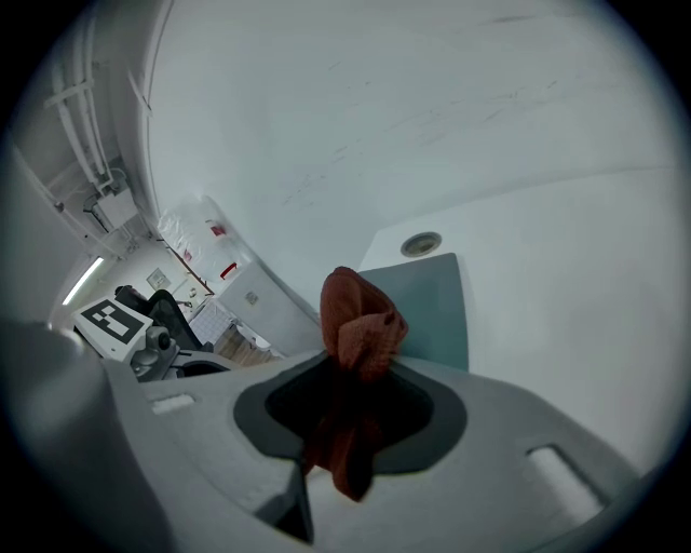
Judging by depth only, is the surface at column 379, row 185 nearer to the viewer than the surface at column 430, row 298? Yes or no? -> No
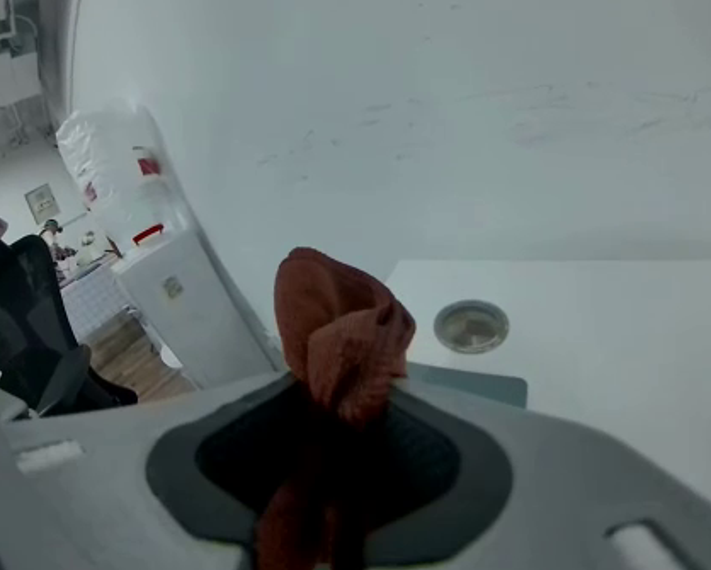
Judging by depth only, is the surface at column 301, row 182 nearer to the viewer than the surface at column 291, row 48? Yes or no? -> No
